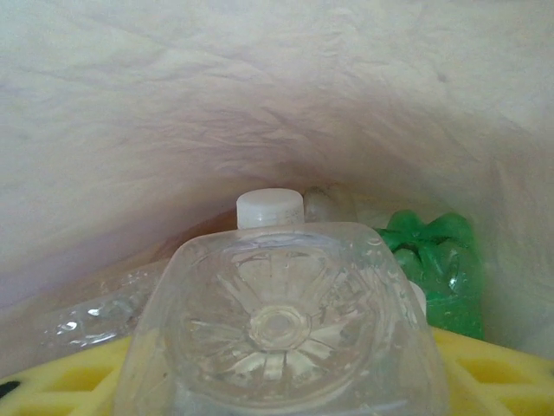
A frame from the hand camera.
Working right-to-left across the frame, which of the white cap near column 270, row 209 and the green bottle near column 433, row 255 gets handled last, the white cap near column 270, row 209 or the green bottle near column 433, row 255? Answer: The white cap.
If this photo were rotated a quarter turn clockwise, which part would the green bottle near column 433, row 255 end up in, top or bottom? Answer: Bottom.
